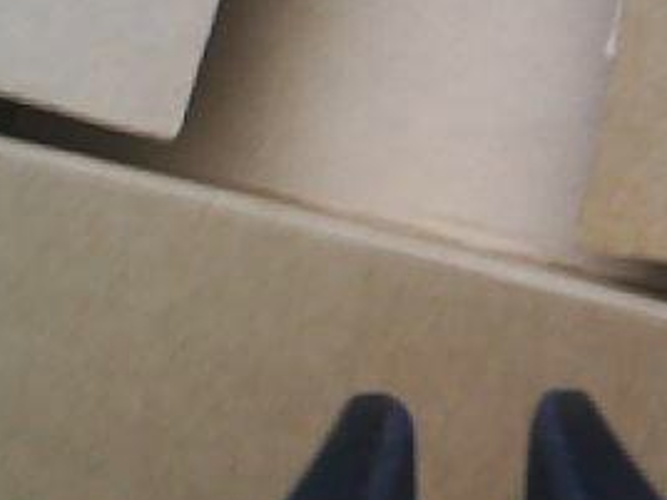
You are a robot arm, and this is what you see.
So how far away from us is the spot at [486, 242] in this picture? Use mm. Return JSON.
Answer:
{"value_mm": 392}
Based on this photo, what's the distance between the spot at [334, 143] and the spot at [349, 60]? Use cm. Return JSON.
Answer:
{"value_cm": 2.9}
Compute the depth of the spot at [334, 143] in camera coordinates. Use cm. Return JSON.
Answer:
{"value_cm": 41.2}
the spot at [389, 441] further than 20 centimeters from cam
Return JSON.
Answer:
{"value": false}
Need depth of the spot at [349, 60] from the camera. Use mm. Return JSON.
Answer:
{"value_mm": 417}
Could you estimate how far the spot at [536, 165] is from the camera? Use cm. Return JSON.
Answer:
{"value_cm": 39.5}
